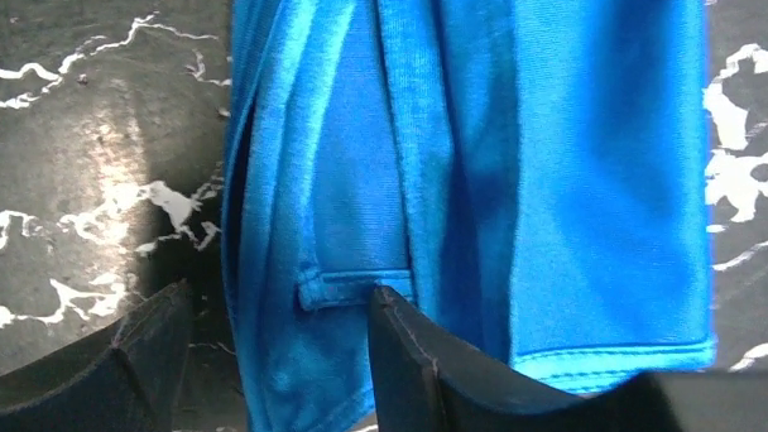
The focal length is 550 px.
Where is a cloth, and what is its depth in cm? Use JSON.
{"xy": [469, 134], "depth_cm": 14.4}
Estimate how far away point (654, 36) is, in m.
0.137
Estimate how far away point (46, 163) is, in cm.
14.3
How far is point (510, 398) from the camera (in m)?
0.069
